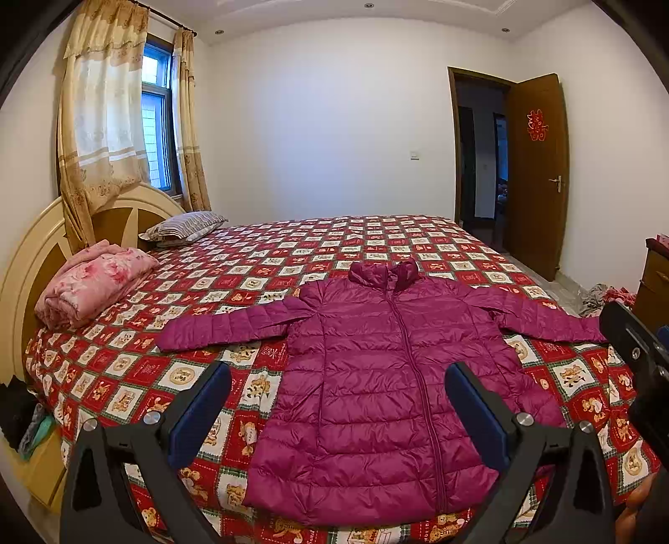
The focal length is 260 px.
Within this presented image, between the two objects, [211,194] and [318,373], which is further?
[211,194]

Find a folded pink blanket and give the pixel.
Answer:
(92, 285)

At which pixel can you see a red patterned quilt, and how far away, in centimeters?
(318, 251), 104.4 centimeters

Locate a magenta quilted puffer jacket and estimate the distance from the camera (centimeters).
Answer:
(385, 377), 36.9 centimeters

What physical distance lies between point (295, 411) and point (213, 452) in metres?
0.138

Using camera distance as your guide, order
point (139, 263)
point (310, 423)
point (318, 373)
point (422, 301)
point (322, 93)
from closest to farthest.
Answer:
point (310, 423) < point (318, 373) < point (422, 301) < point (139, 263) < point (322, 93)

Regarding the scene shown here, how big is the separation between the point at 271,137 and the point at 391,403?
2523mm

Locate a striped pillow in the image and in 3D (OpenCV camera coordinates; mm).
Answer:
(184, 224), at (-959, -405, 1384)

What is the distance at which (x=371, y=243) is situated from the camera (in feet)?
3.675

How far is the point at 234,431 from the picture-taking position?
1.027 feet

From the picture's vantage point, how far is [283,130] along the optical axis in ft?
6.885

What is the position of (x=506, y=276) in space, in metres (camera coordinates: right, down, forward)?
(0.554, -0.040, 0.713)

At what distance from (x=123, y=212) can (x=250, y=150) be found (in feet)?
4.751

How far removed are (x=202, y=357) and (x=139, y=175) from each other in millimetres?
1576

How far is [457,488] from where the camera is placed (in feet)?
0.654

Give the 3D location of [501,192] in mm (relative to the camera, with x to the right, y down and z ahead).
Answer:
(2708, -1594, 3415)

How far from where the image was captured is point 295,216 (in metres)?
2.492

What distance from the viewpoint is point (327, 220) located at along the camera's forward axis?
1603 millimetres

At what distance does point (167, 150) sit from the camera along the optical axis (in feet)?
5.352

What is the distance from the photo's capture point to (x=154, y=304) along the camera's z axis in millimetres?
708

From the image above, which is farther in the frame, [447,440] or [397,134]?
[397,134]
